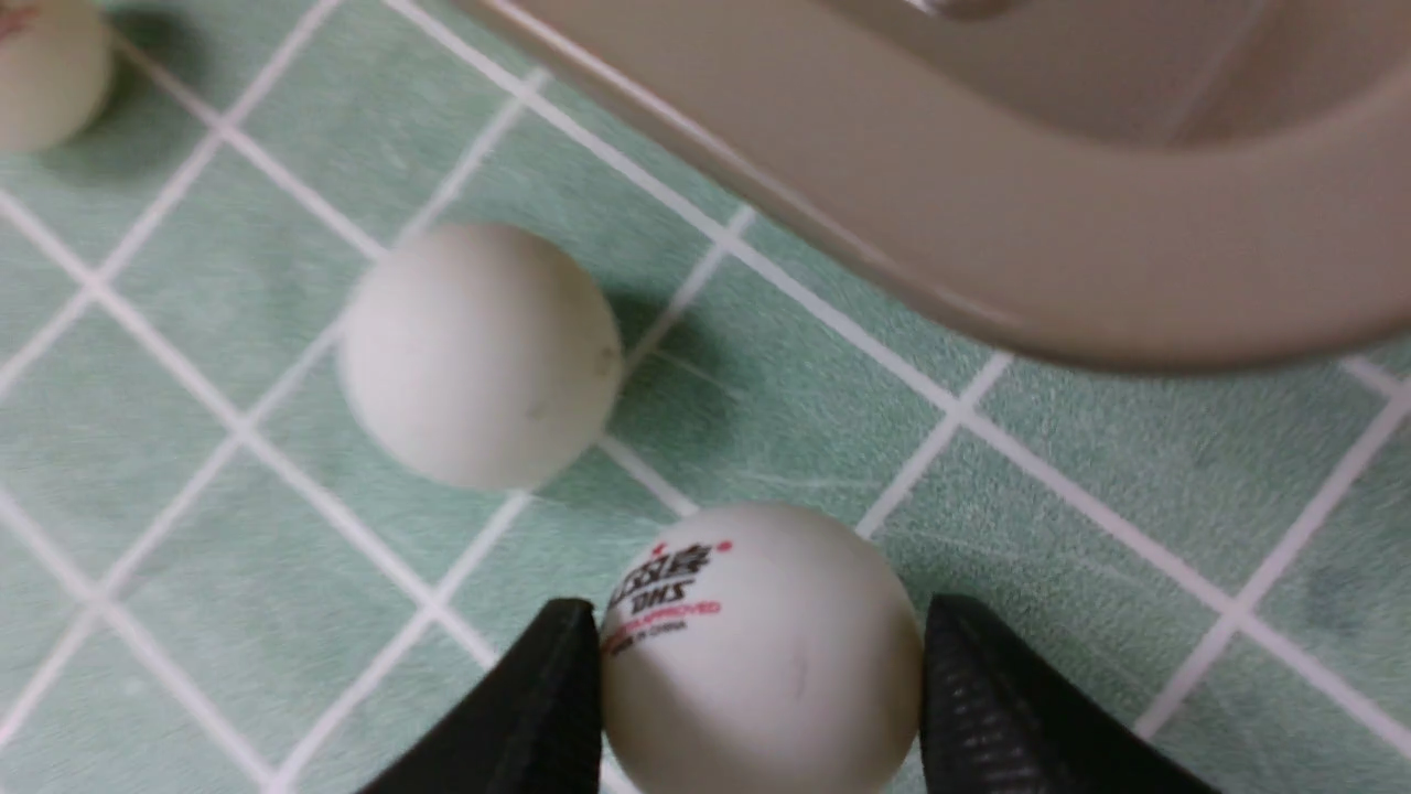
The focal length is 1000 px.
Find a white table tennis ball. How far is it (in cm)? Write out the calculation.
Pixel: (762, 632)
Endpoints: (602, 648), (921, 648)
Size in pixels = 921 - 602 = 319 px
Physical size ≈ 3.5 cm
Distance from the camera = focal length × physical size / size in pixels = 1000 × 3.5 / 319 = 11.0 cm
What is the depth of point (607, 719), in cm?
10.9
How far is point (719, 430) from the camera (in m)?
0.160
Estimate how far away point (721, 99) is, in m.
0.069
